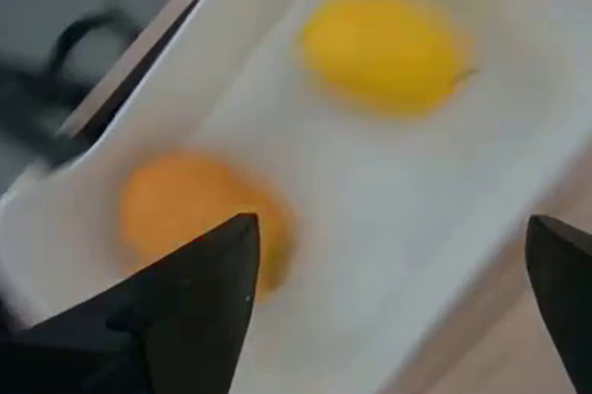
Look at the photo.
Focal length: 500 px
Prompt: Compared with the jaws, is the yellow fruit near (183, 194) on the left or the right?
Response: Left

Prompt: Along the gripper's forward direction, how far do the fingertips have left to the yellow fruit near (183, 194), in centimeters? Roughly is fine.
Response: ~8 cm

